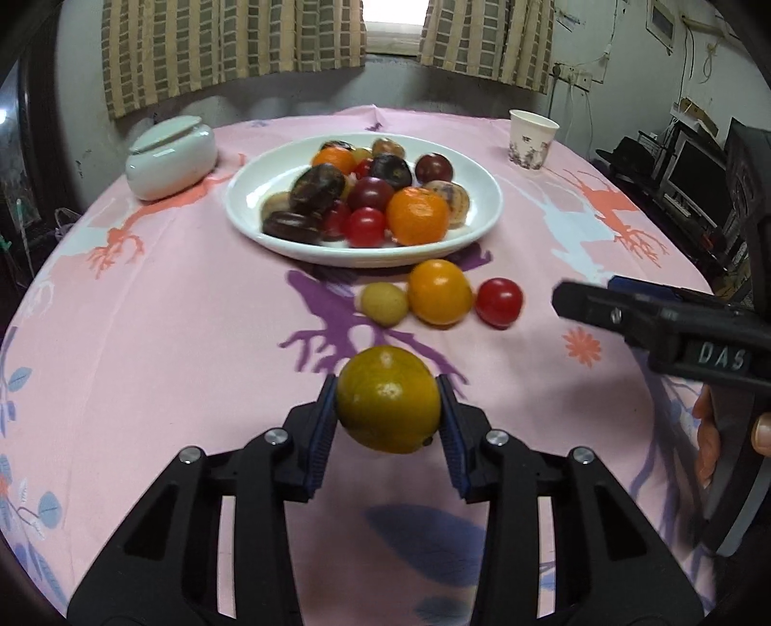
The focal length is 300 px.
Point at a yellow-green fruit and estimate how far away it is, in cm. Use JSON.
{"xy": [384, 303], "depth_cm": 16.5}
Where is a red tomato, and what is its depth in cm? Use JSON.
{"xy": [499, 296], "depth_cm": 17.3}
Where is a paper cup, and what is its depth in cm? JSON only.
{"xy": [531, 137], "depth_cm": 31.7}
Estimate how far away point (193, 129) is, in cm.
26.8
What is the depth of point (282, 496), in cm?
6.2
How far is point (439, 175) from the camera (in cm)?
26.5
